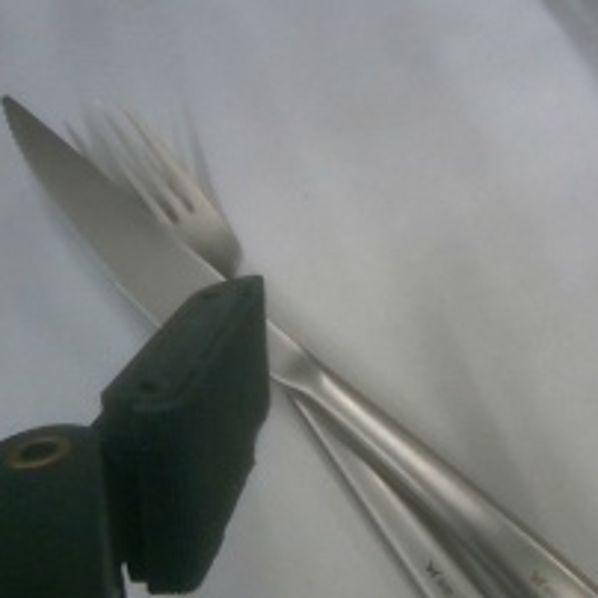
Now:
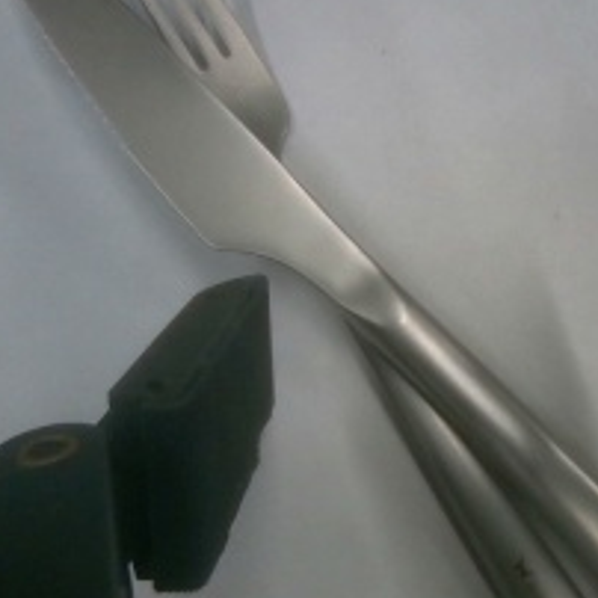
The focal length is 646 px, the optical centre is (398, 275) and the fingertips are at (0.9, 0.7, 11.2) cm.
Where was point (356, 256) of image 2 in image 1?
[289, 343]
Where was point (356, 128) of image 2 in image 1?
[289, 253]
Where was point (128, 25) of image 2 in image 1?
[116, 196]
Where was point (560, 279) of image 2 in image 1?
[450, 347]
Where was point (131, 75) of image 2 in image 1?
[120, 232]
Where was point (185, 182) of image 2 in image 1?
[161, 303]
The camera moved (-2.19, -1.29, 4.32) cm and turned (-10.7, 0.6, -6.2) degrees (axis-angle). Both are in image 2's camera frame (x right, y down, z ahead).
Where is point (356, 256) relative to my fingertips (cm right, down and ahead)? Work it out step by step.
Same point in image 1: (289, 343)
Lens distortion: small
Without the rotation = (289, 343) rotated by (10.7, -0.6, 6.2) degrees = (282, 210)
Parallax in x = 282 - 356 = -74 px
Pixels from centre = 282 - 398 = -116 px
Depth = (focal length * move right - pixels from centre * move ahead) / parallax = (646 * (-2.19) - (-116) * 4.32) / (-74) = (-1414.74 - (-501.12)) / (-74) = -913.62 / (-74) = 12.3 cm
Right of the camera = (x - centre x) * depth / focal length = (356 - 398) * 12.3 / 646 = -0.8 cm
Down from the camera = (y - centre y) * depth / focal length = (256 - 275) * 12.3 / 646 = -0.4 cm
Offset = (right, down, depth) - fingertips = (-0.8, -0.4, 12.3) - (0.9, 0.7, 11.2) = (-1.7, -1.1, 1.1) cm
Is that point where the fingertips would close? maybe
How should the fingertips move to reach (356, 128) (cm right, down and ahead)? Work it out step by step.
Same point in image 1: (289, 253)
Lens distortion: small
Without the rotation = (289, 253) rotated by (10.7, -0.6, 6.2) degrees = (289, 118)
Parallax in x = 289 - 356 = -67 px
Pixels from centre = 289 - 398 = -109 px
Depth = (focal length * move right - pixels from centre * move ahead) / parallax = (646 * (-2.19) - (-109) * 4.32) / (-67) = (-1414.74 - (-470.88)) / (-67) = -943.86 / (-67) = 14.1 cm
Right of the camera = (x - centre x) * depth / focal length = (356 - 398) * 14.1 / 646 = -0.9 cm
Down from the camera = (y - centre y) * depth / focal length = (128 - 275) * 14.1 / 646 = -3.2 cm
Offset = (right, down, depth) - fingertips = (-0.9, -3.2, 14.1) - (0.9, 0.7, 11.2) = (-1.8, -3.9, 2.9) cm
Is that point where the fingertips would close? no
